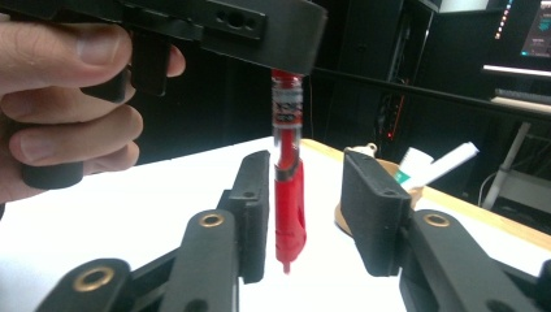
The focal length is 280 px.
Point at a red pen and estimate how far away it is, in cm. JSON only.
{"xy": [286, 81], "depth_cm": 10.9}
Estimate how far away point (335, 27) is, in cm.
131.6
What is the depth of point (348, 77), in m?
1.240
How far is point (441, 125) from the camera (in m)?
1.731
